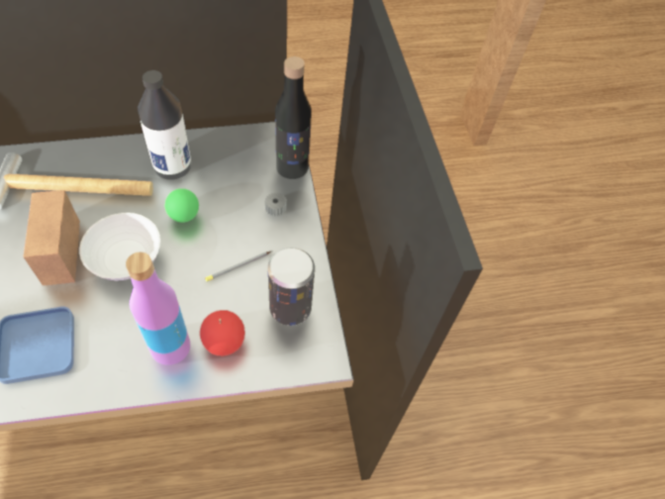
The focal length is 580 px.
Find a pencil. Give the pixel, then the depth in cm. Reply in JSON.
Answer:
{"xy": [237, 265], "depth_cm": 93.0}

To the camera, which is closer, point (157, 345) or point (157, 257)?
point (157, 345)

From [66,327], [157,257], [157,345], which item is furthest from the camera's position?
[157,257]

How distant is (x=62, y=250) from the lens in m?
0.852

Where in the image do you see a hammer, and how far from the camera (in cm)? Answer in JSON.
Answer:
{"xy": [55, 183], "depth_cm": 97.8}

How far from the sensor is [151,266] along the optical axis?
2.184ft

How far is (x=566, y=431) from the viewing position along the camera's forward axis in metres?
1.498

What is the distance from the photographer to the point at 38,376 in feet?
2.635

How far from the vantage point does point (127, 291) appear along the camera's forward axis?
2.944ft

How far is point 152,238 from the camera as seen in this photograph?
36.62 inches

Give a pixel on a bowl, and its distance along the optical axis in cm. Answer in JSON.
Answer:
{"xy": [118, 244], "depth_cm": 94.0}

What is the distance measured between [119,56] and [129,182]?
42.0cm

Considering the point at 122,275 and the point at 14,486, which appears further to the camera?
the point at 14,486

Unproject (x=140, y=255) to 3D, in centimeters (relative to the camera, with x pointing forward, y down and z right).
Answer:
(66.6, 0.8, -22.5)

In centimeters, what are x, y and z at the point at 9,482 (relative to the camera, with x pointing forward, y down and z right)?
(131.8, 54.8, -75.9)

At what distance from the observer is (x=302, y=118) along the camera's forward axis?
3.066ft

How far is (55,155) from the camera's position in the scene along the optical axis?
104.2cm

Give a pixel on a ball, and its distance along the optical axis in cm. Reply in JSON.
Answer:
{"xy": [181, 205], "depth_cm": 93.6}

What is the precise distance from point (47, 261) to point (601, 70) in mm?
2162

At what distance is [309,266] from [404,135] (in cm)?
21.6

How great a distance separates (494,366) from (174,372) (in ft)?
3.293
